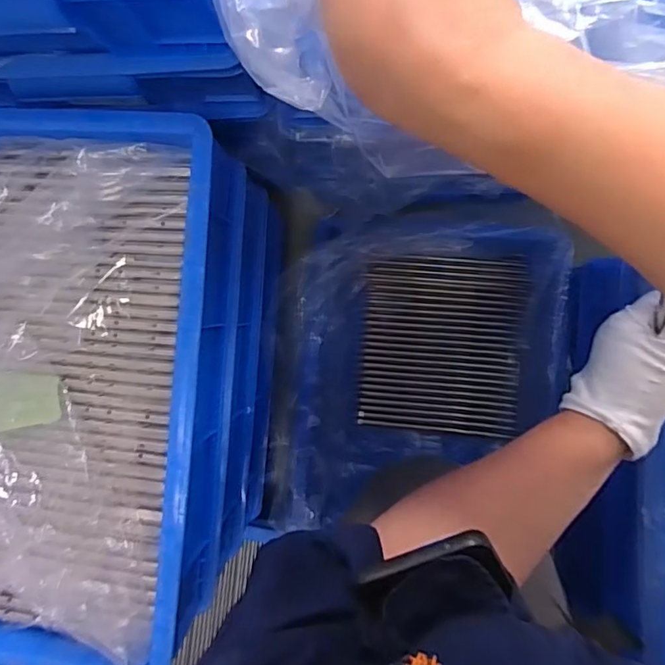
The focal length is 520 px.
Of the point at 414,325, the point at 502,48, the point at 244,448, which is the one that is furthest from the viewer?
the point at 414,325

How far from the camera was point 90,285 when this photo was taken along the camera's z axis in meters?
0.391

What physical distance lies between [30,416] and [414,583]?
0.973 feet

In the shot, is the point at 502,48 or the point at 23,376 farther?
the point at 23,376

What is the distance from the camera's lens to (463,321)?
2.458 ft

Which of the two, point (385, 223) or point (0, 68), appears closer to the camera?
point (0, 68)

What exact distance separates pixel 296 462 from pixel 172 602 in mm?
312

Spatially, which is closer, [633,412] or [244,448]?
[633,412]

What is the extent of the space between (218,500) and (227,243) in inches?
8.85

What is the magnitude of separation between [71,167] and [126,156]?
4.0 cm

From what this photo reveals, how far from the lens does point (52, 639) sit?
39.7 cm

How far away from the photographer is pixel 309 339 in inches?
25.51

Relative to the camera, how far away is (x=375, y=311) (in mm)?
758

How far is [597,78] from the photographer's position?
175 mm

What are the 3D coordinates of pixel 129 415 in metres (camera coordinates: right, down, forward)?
(-0.152, 0.060, 0.391)

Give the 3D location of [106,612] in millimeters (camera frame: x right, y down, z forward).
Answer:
(-151, 182, 362)

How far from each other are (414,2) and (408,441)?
649 millimetres

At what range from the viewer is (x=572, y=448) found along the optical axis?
14.81 inches

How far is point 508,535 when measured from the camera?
1.242 ft

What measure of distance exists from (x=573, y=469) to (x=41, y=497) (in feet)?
1.205

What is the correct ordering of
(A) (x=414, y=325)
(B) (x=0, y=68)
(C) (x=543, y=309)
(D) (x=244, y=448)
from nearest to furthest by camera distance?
(B) (x=0, y=68)
(D) (x=244, y=448)
(C) (x=543, y=309)
(A) (x=414, y=325)

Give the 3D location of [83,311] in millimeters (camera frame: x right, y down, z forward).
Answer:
(-192, -17, 389)

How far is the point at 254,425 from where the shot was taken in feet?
2.015
